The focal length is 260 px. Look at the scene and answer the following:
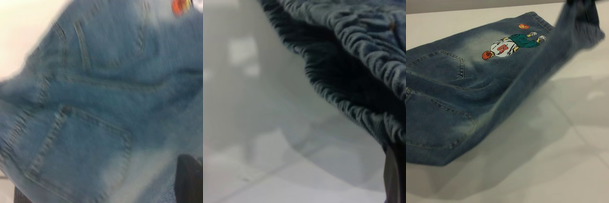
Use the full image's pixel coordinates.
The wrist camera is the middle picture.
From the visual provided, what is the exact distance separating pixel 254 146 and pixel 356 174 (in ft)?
0.449

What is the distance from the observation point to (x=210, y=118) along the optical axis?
251mm

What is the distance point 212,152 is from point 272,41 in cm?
12.3

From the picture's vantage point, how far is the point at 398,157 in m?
0.106

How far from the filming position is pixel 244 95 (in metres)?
0.257

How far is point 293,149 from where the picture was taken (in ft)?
0.933

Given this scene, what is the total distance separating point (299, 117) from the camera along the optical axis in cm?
27.9

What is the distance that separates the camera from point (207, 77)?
0.798ft

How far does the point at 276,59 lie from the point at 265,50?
0.014 meters

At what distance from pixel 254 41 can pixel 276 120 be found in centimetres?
8.2

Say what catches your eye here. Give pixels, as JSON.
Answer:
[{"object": "gathered elastic denim waistband", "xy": [397, 80]}]

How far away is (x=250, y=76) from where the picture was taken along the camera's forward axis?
10.03 inches

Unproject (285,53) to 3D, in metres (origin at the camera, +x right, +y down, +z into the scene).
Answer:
(-0.019, -0.048, 0.259)

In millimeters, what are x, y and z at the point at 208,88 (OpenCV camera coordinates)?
(-89, -12, 245)

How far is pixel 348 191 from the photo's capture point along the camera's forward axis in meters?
0.323
